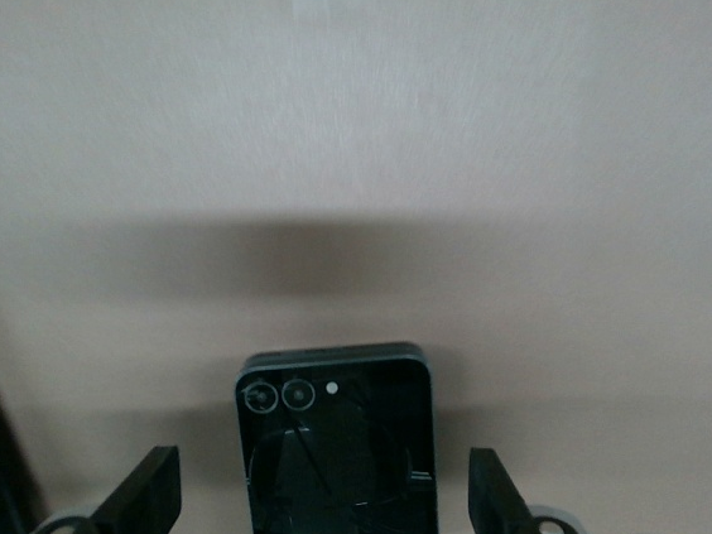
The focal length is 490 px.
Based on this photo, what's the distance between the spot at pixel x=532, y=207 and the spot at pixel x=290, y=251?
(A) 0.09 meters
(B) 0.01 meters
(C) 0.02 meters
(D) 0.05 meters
A
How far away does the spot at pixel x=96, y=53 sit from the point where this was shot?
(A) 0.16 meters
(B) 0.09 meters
A
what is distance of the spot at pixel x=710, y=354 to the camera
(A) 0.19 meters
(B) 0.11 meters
A
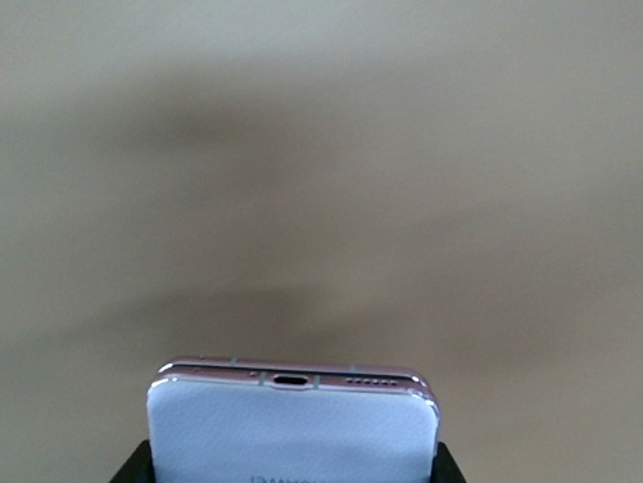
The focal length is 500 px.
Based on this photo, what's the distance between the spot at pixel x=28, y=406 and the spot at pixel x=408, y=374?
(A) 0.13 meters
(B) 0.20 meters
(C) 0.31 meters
B
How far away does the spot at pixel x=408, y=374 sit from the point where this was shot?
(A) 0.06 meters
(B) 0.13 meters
B
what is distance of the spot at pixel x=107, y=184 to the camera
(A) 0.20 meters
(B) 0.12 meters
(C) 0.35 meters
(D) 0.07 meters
A
